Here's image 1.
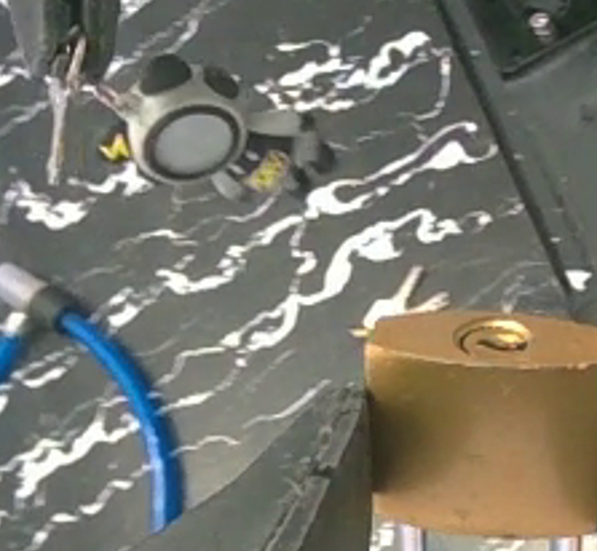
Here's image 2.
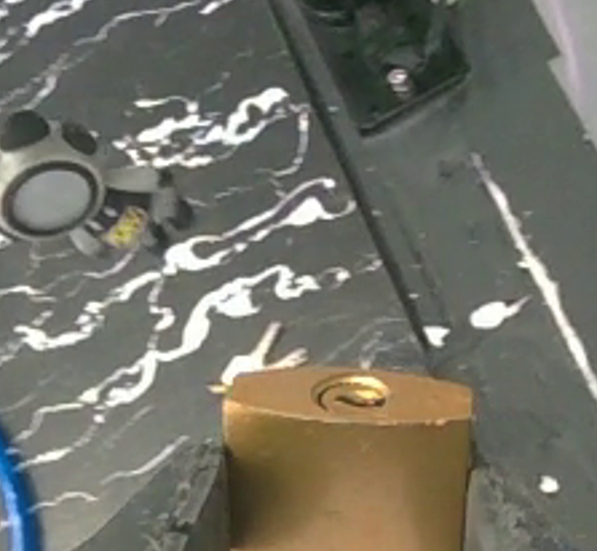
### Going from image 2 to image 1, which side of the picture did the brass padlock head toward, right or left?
Right.

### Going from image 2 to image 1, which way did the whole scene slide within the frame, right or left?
Right.

